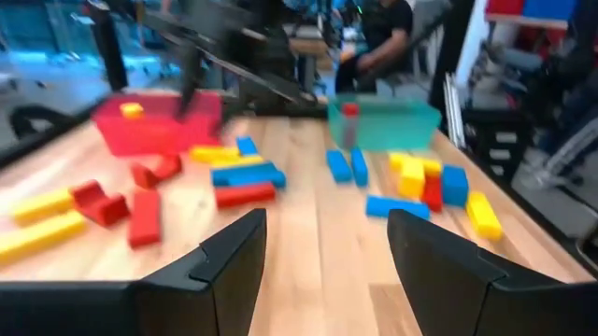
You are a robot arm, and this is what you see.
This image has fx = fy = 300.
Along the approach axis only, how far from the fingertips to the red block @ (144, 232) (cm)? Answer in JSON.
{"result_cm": 17.3}
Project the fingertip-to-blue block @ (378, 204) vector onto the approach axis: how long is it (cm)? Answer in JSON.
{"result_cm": 23.9}
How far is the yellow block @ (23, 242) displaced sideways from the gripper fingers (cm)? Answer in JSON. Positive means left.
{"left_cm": 28.0}
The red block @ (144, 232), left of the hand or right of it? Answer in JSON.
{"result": "left"}
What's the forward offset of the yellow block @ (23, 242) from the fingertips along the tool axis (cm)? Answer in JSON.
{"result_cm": 15.1}
